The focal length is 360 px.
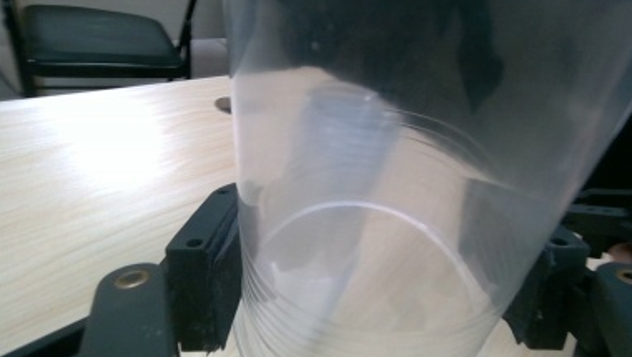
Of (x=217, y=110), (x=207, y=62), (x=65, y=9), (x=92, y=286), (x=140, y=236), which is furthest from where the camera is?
(x=207, y=62)

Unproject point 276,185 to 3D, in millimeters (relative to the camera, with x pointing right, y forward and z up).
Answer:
(-7, 64, -1)

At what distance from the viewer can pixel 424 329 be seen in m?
0.071

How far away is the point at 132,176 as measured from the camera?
1.158 feet

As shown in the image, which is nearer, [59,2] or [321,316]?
[321,316]

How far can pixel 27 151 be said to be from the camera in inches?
13.46

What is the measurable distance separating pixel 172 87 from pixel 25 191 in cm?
24.5

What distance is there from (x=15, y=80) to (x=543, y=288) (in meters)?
1.602

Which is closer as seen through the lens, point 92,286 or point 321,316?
point 321,316

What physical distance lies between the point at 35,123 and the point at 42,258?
0.181m

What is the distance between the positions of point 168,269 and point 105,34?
1.263 meters

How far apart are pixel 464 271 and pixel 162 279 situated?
55mm

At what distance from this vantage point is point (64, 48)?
3.182ft

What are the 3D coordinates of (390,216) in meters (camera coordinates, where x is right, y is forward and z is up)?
(0.013, 0.061, -0.007)

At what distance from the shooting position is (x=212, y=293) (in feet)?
0.231

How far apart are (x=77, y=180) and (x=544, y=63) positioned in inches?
14.90

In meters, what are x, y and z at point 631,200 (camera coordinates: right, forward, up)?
(0.241, 0.267, -0.017)

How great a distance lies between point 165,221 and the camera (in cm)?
32.2

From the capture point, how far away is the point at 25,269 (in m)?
0.257

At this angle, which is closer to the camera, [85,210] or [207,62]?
[85,210]

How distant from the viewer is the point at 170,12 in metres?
1.437

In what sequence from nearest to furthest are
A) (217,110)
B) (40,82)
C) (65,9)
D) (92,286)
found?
1. (92,286)
2. (217,110)
3. (40,82)
4. (65,9)

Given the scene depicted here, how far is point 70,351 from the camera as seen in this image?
0.061m
